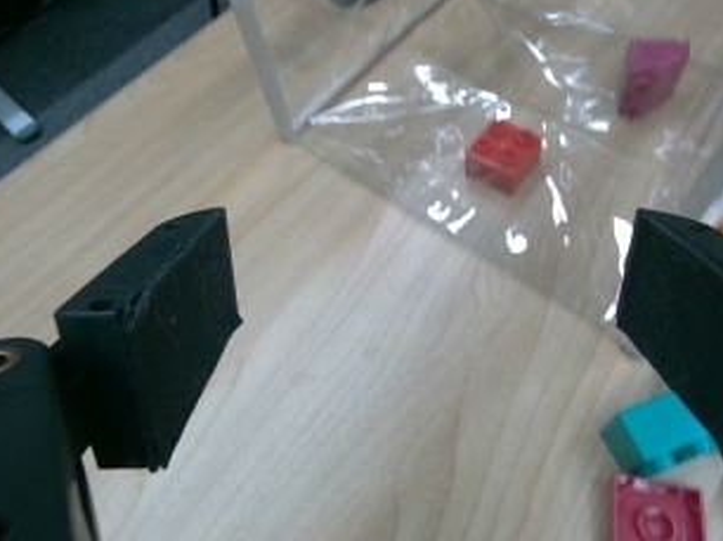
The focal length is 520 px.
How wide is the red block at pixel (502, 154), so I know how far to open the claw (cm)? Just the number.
3.4
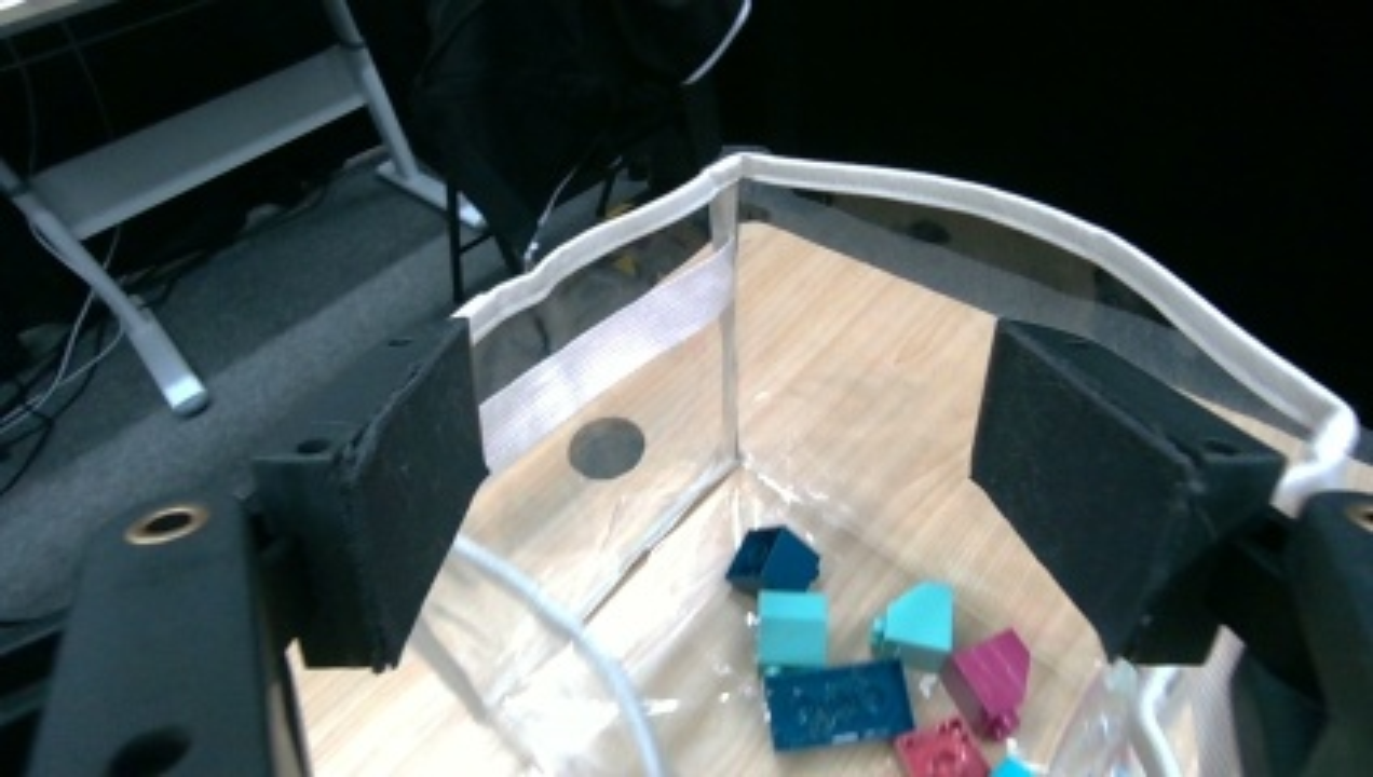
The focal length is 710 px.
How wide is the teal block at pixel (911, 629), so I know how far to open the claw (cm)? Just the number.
3.3
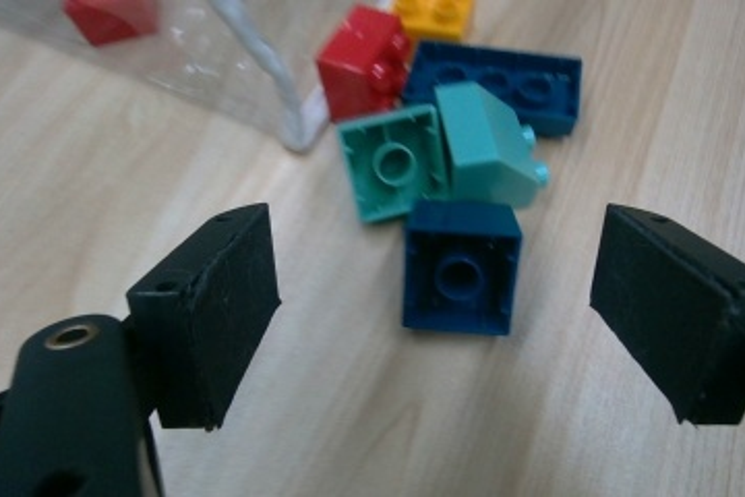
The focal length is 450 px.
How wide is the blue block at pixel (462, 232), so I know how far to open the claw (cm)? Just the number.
3.0
